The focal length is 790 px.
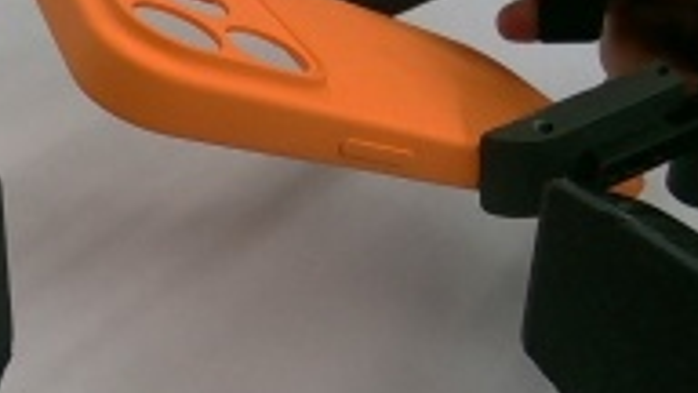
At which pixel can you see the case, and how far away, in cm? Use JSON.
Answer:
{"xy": [274, 74], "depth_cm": 14.9}

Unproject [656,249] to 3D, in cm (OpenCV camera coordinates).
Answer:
(3.0, 0.5, 8.7)

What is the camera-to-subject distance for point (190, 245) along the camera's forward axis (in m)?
0.24

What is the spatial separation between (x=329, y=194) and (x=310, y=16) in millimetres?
109

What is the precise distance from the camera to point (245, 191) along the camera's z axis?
0.886 ft

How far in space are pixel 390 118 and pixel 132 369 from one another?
0.10 metres

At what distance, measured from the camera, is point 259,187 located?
275 millimetres

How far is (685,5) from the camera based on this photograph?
246 millimetres

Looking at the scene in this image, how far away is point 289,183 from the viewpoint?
0.28m

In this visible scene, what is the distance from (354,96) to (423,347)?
5.57 inches

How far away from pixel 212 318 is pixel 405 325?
7.7 cm

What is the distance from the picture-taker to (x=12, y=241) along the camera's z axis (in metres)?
0.20

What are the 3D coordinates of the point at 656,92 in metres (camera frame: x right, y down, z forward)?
(0.058, -0.020, 0.168)

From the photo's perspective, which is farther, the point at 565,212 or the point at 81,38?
the point at 81,38

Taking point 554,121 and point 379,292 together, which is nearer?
point 554,121

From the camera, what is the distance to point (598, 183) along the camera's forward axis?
171mm

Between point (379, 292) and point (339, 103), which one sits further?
point (379, 292)

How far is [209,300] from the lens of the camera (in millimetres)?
237
